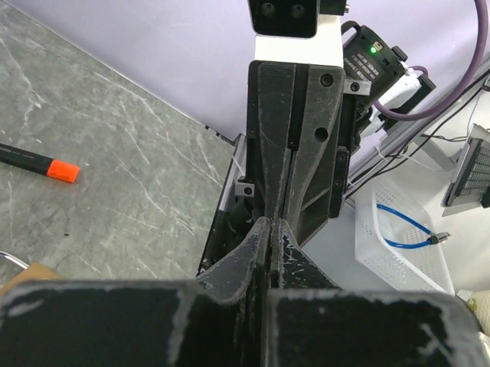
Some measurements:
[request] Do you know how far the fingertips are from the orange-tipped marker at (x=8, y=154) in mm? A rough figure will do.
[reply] 438 mm.
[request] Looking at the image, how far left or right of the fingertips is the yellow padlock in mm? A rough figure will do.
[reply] Left 262 mm.
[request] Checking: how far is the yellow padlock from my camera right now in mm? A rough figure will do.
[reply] 355 mm.
